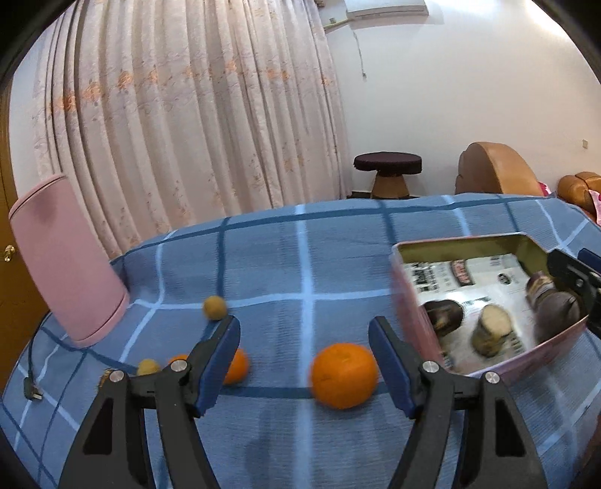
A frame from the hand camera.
Operator: Measured from the camera, is point 203,320 farther than the dark fruit at 444,318? (Y/N)
Robot: Y
Operator: Could you tell me how far apart the pink-rimmed tin tray at 409,320 and point 206,398 really are? No need to be exact.
Robot: Approx. 6 inches
Operator: How far off is point 426,170 from the dark fruit at 444,318? No need to be exact.
Robot: Approx. 96 inches
